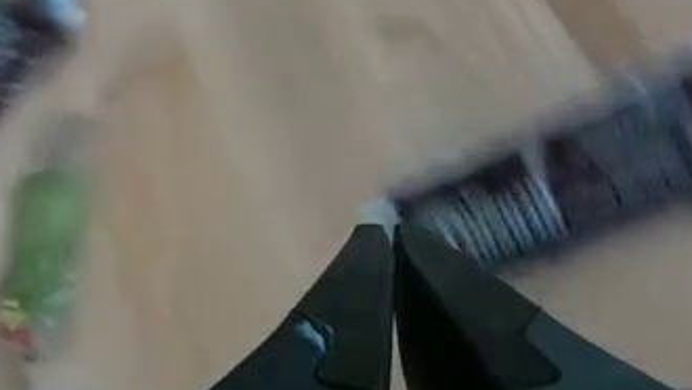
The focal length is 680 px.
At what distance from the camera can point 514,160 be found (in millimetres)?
150

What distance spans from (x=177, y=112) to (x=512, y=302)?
13.9cm

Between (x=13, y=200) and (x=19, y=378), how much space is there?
5.4 cm

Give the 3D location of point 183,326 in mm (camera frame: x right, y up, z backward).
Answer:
(-44, -35, -186)

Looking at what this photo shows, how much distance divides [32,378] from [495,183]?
14.7 centimetres

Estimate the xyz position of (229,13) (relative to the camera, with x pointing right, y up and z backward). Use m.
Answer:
(-0.033, 0.052, -0.191)

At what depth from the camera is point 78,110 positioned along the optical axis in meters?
0.209

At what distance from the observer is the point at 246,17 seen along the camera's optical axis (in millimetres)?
189

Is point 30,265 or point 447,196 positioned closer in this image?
point 447,196

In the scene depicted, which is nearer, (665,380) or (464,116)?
(665,380)

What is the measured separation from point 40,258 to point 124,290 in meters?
0.030

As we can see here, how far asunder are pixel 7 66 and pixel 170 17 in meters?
0.059

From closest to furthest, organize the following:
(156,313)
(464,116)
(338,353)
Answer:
(338,353) < (464,116) < (156,313)

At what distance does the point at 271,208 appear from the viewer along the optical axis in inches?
7.06

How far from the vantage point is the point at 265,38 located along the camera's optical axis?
18.6 cm

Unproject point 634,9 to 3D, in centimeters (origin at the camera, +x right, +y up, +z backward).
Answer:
(6.4, 4.1, -14.8)

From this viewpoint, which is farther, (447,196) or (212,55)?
(212,55)

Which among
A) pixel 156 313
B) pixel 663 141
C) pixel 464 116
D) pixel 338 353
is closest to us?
pixel 338 353

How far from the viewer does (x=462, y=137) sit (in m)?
0.161

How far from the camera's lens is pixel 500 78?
159 mm

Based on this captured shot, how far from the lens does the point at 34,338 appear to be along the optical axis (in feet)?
0.653

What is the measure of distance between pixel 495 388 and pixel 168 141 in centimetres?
15.0

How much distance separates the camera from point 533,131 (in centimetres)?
15.3
